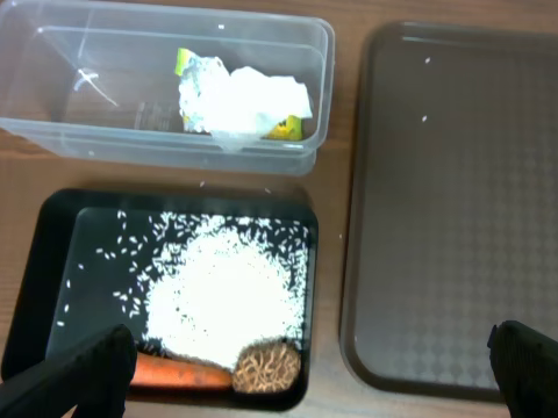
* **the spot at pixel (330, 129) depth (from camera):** 42.4 cm
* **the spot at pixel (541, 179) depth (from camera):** 38.5 cm
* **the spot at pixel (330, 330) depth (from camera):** 36.9 cm
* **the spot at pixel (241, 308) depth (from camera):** 38.2 cm
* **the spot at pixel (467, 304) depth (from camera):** 36.1 cm
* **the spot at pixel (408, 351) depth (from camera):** 35.6 cm
